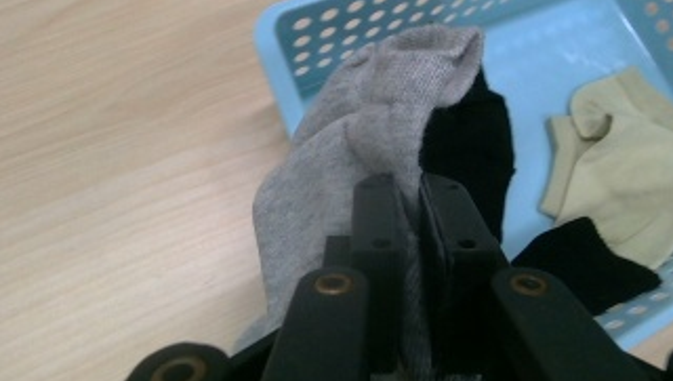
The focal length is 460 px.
Operator: Distance from camera to the surface at (619,19): does it exceed 170 mm? Yes or no?
Robot: Yes.
Operator: How far does the surface at (230,62) lie from the point of view of this shot? Reply in plain English.
Robot: About 292 mm.
Operator: What is the distance between the camera and the surface at (297,238)? Reply in plain English.
Robot: 136 mm or so.
Operator: what's the real distance the surface at (537,70) to the surface at (66,137)
Reply in plain English.
Robot: Roughly 305 mm in a straight line.
